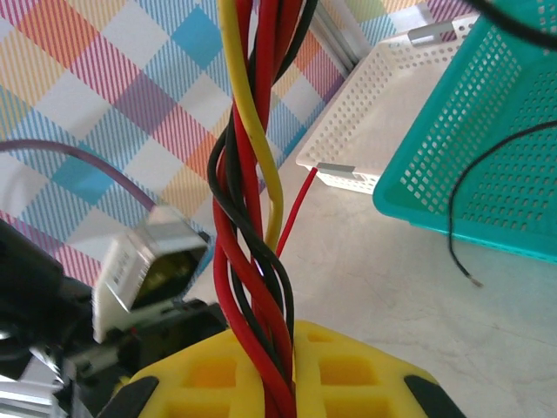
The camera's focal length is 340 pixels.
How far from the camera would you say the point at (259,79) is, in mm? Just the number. 73
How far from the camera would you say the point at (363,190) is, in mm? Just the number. 533
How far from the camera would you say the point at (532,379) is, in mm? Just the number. 286
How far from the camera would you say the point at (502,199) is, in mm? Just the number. 386
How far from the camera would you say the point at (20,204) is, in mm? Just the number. 592
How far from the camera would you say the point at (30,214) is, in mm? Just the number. 604
